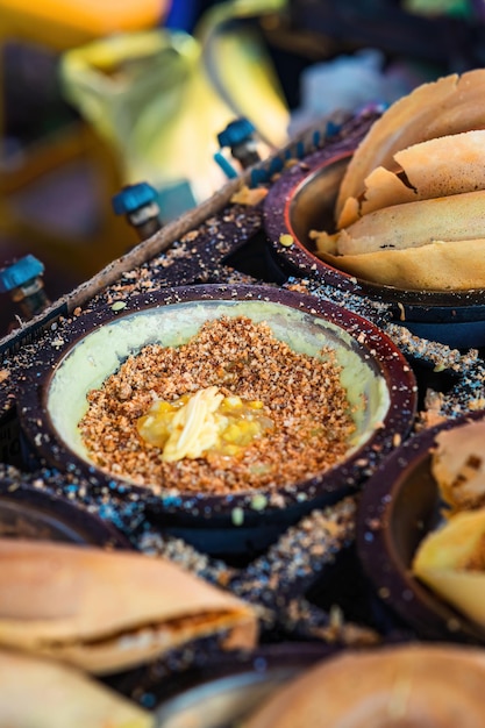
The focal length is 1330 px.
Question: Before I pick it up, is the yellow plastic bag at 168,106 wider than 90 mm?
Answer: Yes

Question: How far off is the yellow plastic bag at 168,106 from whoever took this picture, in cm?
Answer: I'd estimate 125.0 cm.

